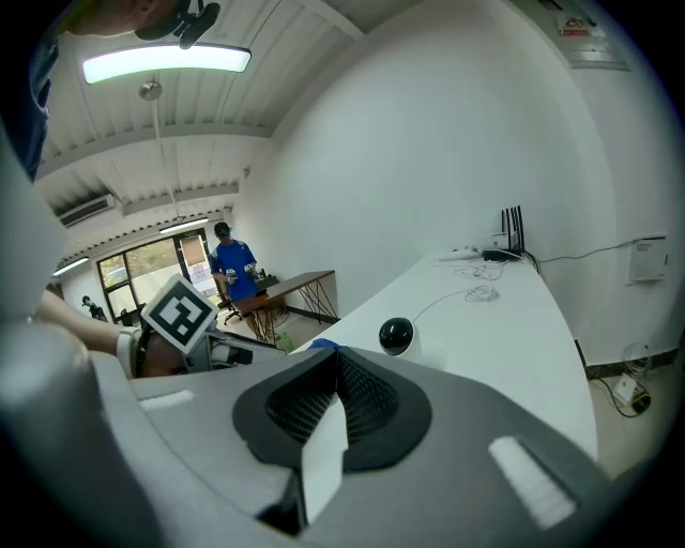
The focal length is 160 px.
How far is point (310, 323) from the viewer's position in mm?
2170

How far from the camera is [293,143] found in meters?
1.463

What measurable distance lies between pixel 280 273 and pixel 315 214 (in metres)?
1.326

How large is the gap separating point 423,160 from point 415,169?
0.076 metres

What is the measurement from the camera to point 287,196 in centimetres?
181.1

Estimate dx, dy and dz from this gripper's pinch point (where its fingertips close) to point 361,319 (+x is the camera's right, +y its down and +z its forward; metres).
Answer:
(0.070, 0.105, 0.390)

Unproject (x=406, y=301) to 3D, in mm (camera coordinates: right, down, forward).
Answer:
(219, 107, 520)

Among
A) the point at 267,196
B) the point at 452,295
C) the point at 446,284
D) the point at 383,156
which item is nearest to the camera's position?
the point at 452,295

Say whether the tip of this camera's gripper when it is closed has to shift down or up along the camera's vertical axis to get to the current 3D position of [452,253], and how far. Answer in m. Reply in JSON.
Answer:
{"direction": "up", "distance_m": 0.150}

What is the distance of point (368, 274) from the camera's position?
1.378 metres

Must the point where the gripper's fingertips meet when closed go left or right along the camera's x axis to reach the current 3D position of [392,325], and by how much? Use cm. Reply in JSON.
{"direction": "right", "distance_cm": 8.5}

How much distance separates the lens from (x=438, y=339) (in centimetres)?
29.9

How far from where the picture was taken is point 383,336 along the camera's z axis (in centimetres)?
23.4

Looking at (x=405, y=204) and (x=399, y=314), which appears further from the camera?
(x=405, y=204)

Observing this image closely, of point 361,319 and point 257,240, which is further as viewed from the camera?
point 257,240

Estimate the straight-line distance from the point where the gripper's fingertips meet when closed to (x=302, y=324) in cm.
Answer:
229.0

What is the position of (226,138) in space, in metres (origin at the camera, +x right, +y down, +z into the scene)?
(-1.415, -1.616, 1.402)

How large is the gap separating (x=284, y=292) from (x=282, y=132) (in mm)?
1876

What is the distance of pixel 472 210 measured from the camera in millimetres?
735

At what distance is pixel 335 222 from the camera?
4.715 ft

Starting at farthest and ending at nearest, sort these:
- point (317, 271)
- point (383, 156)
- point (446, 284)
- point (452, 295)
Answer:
point (317, 271) > point (383, 156) > point (446, 284) > point (452, 295)

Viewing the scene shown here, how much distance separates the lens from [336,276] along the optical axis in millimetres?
1663

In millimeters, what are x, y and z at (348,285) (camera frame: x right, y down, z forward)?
(69, 153, 1579)

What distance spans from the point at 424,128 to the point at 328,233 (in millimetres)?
1149

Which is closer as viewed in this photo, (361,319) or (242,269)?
(361,319)

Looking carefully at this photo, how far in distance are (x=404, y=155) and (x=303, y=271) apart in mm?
1653

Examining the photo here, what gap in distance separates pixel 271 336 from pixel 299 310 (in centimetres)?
84.5
